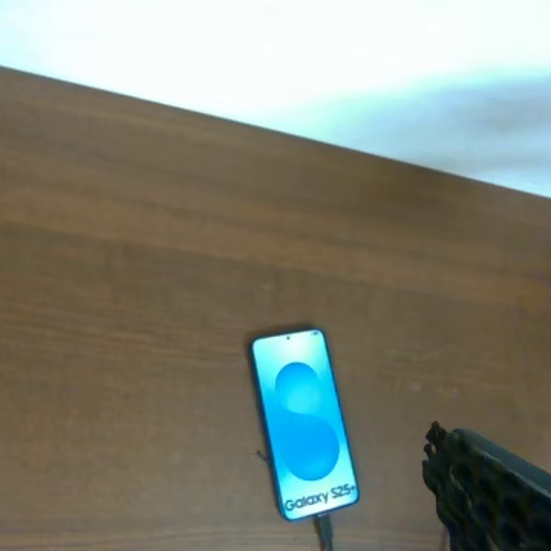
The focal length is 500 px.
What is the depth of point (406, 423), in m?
0.483
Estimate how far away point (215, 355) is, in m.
0.447
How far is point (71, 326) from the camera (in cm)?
41.8
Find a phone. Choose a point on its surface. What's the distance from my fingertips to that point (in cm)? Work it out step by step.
Where the fingertips would meet: pixel (209, 452), depth ≈ 9.5 cm
Phone: pixel (316, 487), depth ≈ 43.2 cm
Forward = object depth − fingertip depth = 43.2 − 9.5 = 33.7 cm
Right of the fingertips ≈ 9.0 cm
Down from the fingertips ≈ 15.1 cm
Straight-line distance = √(forward² + right² + down²) = √(33.7² + 9.0² + 15.1²) = 38.0 cm
